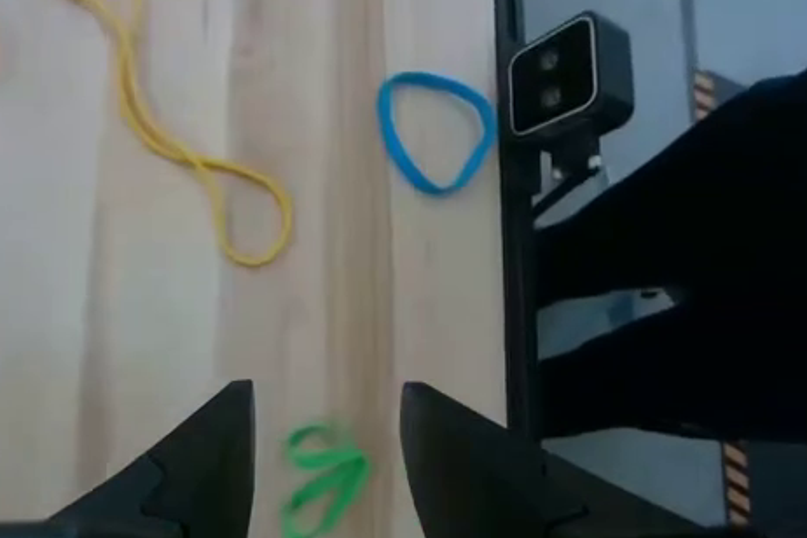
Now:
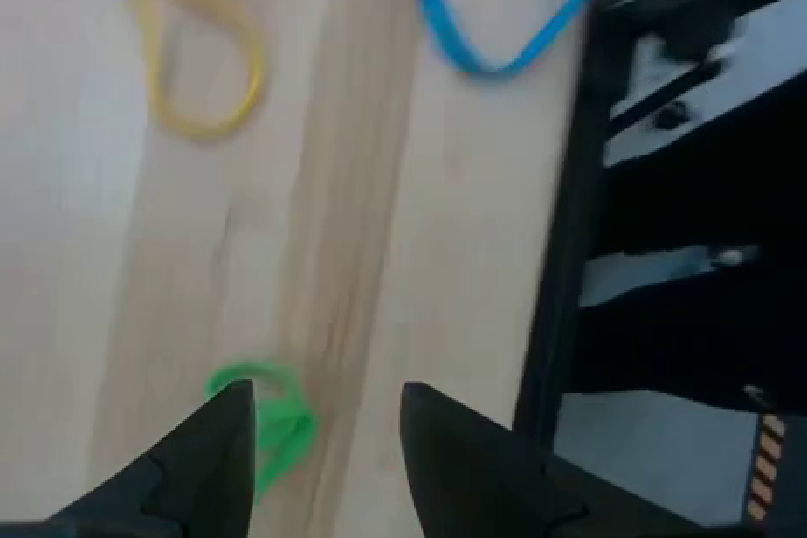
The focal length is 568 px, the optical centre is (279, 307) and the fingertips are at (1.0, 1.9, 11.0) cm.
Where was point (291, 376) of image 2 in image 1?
[341, 431]
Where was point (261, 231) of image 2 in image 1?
[306, 327]
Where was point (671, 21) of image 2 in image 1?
[556, 144]
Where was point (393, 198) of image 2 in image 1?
[391, 290]
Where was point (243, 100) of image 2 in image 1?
[281, 237]
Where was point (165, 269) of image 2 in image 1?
[244, 364]
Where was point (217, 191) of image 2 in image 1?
[272, 303]
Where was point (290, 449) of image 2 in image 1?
[351, 486]
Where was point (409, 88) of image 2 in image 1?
[388, 209]
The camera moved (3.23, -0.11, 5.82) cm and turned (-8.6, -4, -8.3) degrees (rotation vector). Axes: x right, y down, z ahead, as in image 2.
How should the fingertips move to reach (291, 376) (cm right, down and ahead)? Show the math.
Match in image 1: (341, 431)
Lens distortion: small
Corrected for the turn = (341, 431) rotated by (8.6, 4, 8.3) degrees = (367, 355)
Shift in x = 367 - 291 = 76 px
Pixels from centre = 367 - 279 = 88 px
Depth = (focal length * move right - pixels from centre * move ahead) / shift = (568 * 3.23 - 88 * 5.82) / 76 = (1834.64 - 512.16) / 76 = 1322.48 / 76 = 17.4 cm
Right of the camera = (x - centre x) * depth / focal length = (291 - 279) * 17.4 / 568 = 0.4 cm
Down from the camera = (y - centre y) * depth / focal length = (376 - 307) * 17.4 / 568 = 2.1 cm
From the fingertips = (right, down, depth) - fingertips = (0.4, 2.1, 17.4) - (1.0, 1.9, 11.0) = (-0.6, 0.2, 6.4) cm
Between the fingers? no
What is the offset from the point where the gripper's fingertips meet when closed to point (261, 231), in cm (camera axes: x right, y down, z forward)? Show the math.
Match in image 1: (306, 327)
Lens distortion: small
Corrected for the turn = (306, 327) rotated by (8.6, 4, 8.3) degrees = (349, 248)
Shift in x = 349 - 261 = 88 px
Pixels from centre = 349 - 279 = 70 px
Depth = (focal length * move right - pixels from centre * move ahead) / shift = (568 * 3.23 - 70 * 5.82) / 88 = (1834.64 - 407.4) / 88 = 1427.24 / 88 = 16.2 cm
Right of the camera = (x - centre x) * depth / focal length = (261 - 279) * 16.2 / 568 = -0.5 cm
Down from the camera = (y - centre y) * depth / focal length = (231 - 307) * 16.2 / 568 = -2.2 cm
From the fingertips = (right, down, depth) - fingertips = (-0.5, -2.2, 16.2) - (1.0, 1.9, 11.0) = (-1.5, -4.1, 5.2) cm
Between the fingers? no
